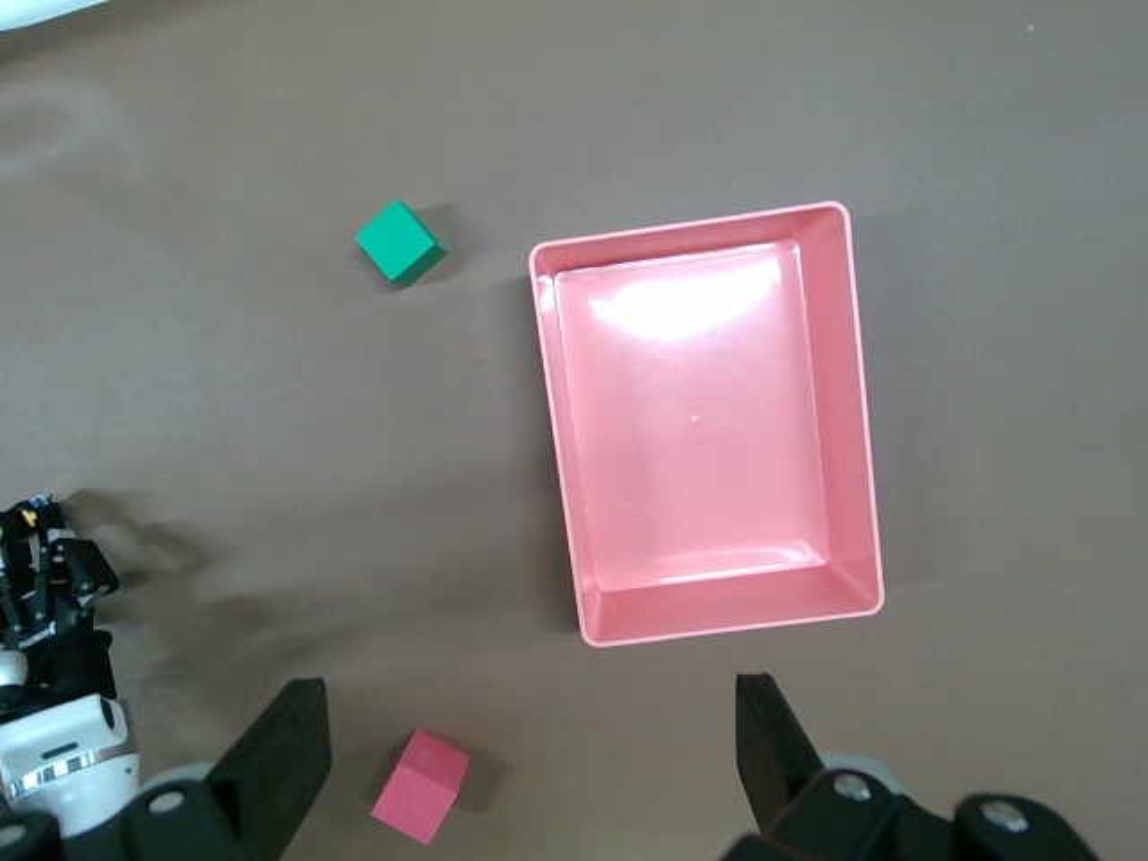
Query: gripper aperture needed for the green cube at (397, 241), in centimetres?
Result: I'd say 6.1 cm.
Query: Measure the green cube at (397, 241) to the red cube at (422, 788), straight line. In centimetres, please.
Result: Just about 48.6 cm.
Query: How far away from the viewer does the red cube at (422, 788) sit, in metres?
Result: Somewhere near 0.628 m.
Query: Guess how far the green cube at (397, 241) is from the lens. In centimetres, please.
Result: It's about 57.7 cm away.
